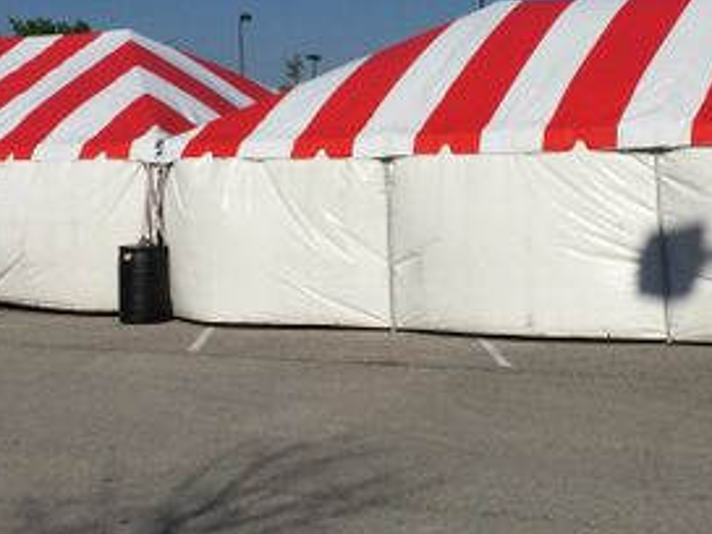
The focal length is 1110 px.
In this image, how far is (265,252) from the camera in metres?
11.8

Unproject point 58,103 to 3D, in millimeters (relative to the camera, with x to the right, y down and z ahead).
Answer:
(-3870, -2147, 14635)

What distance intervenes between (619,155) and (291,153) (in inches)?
133

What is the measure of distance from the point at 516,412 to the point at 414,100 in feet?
15.0

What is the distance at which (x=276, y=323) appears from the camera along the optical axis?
1190cm

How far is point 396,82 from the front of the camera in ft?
39.1

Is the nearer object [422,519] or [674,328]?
[422,519]

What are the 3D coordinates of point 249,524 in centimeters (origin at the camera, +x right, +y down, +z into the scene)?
(-50, 123, 552)

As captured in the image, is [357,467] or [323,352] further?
[323,352]

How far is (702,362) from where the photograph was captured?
9.30 m

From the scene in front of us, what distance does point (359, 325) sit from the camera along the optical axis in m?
11.6

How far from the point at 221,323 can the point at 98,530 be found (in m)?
6.76

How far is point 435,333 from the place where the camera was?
36.9ft

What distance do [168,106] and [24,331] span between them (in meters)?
3.46

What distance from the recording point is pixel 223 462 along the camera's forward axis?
22.0 feet

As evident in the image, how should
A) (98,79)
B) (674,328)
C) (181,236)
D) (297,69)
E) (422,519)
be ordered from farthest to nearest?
(297,69), (98,79), (181,236), (674,328), (422,519)

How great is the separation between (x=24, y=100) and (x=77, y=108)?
3.57ft

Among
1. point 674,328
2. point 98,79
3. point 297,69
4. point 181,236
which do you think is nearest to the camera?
point 674,328

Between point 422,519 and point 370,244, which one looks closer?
point 422,519

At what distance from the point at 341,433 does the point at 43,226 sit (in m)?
7.47

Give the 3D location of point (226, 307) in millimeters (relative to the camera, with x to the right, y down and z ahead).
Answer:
(-1380, 420, 12128)

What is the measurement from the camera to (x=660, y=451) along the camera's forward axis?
665cm

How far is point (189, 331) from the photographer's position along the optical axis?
1201 cm
